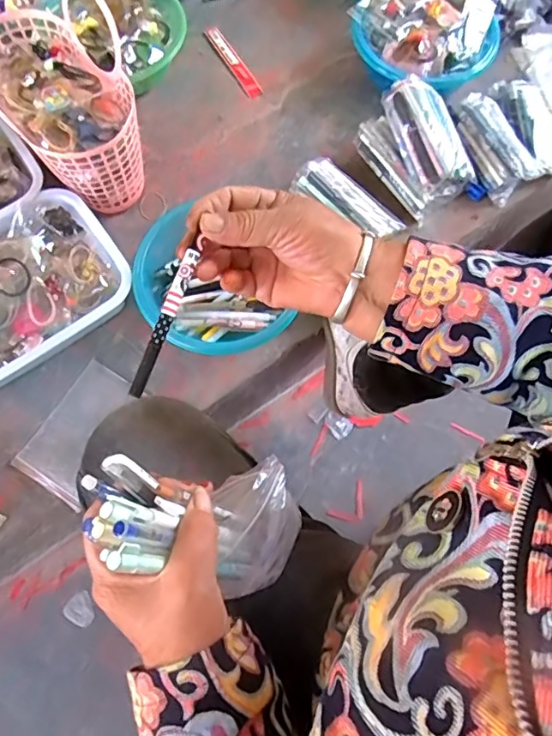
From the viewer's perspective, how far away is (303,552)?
0.41 m

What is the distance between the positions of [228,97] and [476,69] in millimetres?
402

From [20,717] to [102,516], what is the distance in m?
0.68

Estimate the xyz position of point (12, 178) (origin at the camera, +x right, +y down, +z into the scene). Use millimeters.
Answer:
(-375, -269, 741)

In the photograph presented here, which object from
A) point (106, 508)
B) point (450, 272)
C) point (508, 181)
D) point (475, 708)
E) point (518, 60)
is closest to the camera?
point (475, 708)

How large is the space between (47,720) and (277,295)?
73.5 centimetres

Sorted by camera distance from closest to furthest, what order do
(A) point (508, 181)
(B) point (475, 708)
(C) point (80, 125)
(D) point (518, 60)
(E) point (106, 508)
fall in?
1. (B) point (475, 708)
2. (E) point (106, 508)
3. (C) point (80, 125)
4. (A) point (508, 181)
5. (D) point (518, 60)

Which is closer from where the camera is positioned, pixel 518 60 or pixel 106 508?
pixel 106 508

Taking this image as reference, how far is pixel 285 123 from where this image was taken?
2.775 ft

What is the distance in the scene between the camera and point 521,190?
0.80 metres

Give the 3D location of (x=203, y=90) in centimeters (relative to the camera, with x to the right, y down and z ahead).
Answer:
(-12.2, -46.5, 87.3)

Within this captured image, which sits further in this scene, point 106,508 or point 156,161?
point 156,161

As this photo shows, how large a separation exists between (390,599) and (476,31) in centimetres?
90.4

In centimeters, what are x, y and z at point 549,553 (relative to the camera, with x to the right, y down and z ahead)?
(8.3, 5.7, 15.9)

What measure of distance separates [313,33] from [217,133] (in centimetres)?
28.2

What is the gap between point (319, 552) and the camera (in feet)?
1.40

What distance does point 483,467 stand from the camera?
248 millimetres

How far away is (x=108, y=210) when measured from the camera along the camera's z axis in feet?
2.58

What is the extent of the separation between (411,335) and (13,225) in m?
0.61

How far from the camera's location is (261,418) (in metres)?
0.88

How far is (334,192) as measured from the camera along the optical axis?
76.2cm

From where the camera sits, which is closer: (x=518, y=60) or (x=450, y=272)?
(x=450, y=272)

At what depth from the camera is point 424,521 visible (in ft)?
0.87
